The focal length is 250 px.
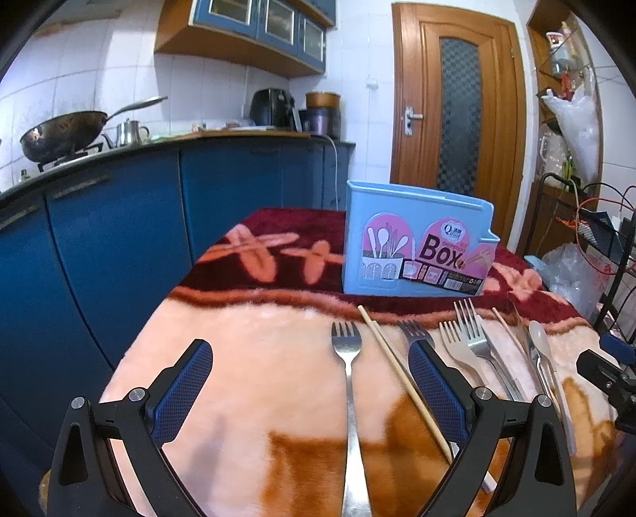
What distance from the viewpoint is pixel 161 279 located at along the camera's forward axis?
605 millimetres

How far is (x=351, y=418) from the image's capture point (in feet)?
0.442

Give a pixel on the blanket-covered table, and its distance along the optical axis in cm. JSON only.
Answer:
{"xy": [247, 358], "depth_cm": 17.8}

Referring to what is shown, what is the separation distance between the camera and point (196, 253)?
697 mm

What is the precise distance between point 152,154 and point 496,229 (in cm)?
172.6

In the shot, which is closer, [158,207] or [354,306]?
[354,306]

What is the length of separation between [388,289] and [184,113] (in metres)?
1.244

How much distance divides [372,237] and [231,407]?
7.59 inches

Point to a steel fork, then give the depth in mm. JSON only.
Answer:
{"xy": [348, 382], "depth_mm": 160}

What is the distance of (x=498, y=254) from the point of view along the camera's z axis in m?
0.382

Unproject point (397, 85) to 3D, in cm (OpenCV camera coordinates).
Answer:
(51.5, -113.8, 110.9)

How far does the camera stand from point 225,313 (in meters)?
0.224

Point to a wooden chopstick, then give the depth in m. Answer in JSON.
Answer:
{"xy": [402, 378], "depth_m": 0.161}

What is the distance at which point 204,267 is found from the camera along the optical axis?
302 millimetres

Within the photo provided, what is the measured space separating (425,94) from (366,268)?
143.1 centimetres

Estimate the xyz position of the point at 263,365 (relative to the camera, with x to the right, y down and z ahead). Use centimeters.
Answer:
(-3.7, 7.0, 17.3)

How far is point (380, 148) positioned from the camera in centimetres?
140.7

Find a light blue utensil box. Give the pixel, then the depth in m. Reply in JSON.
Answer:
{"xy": [417, 247], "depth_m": 0.233}

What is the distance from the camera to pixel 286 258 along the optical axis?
331 mm

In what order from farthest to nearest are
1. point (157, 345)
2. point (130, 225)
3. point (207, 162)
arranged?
1. point (207, 162)
2. point (130, 225)
3. point (157, 345)

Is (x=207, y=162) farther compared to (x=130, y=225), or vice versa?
(x=207, y=162)
